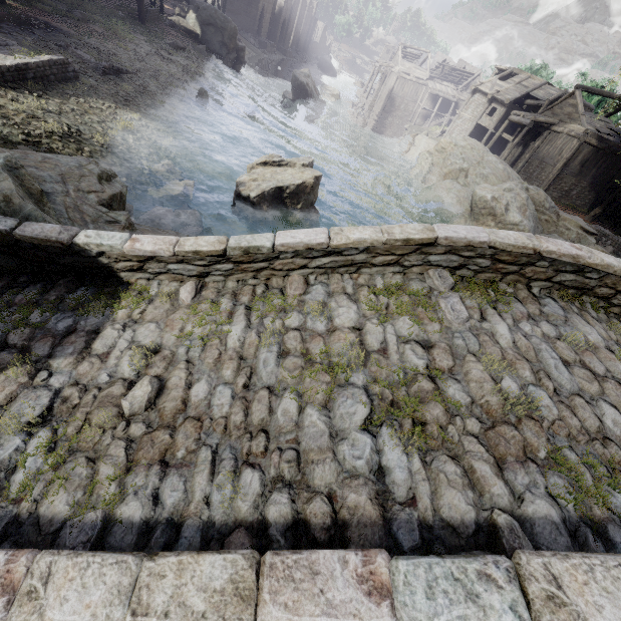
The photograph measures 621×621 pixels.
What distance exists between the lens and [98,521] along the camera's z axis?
262 cm

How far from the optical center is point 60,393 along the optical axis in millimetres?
3480

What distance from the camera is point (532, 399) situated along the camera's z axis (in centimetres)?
335

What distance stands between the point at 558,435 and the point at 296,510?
8.43 feet

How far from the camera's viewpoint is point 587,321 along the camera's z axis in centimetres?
466

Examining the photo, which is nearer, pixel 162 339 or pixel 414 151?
pixel 162 339

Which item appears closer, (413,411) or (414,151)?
(413,411)

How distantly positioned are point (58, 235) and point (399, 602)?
17.8 ft

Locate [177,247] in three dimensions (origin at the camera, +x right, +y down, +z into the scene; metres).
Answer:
(-1.86, -0.88, 4.48)

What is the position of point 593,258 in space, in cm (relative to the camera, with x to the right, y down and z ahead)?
(393, -72, 448)

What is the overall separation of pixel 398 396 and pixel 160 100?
715 inches

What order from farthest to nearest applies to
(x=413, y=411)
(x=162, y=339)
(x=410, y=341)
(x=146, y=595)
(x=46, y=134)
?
(x=46, y=134) > (x=162, y=339) > (x=410, y=341) > (x=413, y=411) > (x=146, y=595)

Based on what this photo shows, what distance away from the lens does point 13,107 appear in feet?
29.1

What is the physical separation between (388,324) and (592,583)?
2.72m

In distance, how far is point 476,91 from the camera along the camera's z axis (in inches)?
1528

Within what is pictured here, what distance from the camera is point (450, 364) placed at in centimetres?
359

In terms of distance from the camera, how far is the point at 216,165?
14359 millimetres

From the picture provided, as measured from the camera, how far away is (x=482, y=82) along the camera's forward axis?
38.2 meters

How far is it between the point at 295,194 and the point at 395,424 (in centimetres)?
981

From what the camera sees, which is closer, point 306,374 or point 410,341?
point 306,374

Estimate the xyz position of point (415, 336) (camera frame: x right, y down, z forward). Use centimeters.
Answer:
(128, 32, 390)

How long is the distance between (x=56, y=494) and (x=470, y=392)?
397 centimetres

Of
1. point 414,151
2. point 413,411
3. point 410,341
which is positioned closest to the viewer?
point 413,411
